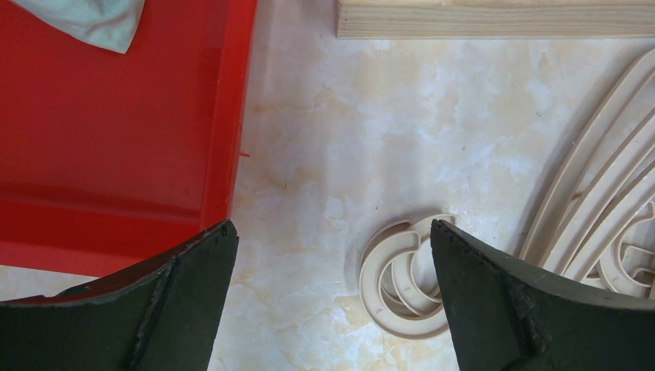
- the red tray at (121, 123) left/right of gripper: left
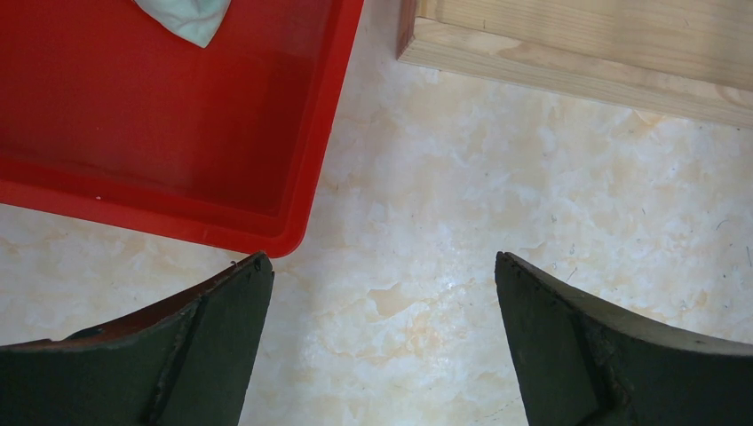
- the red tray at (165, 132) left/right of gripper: left
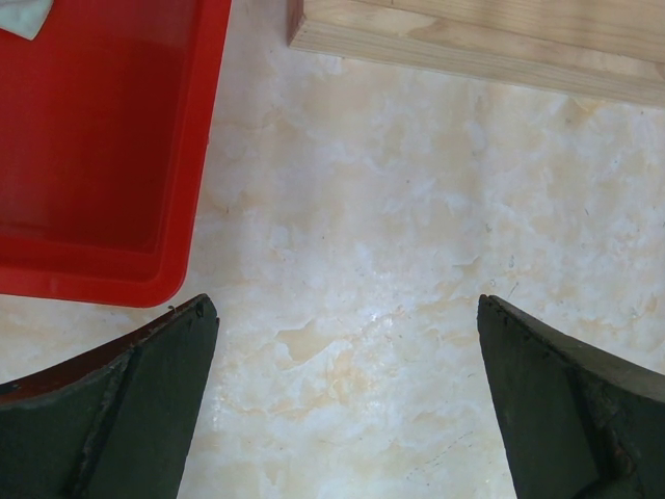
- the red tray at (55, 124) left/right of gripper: left
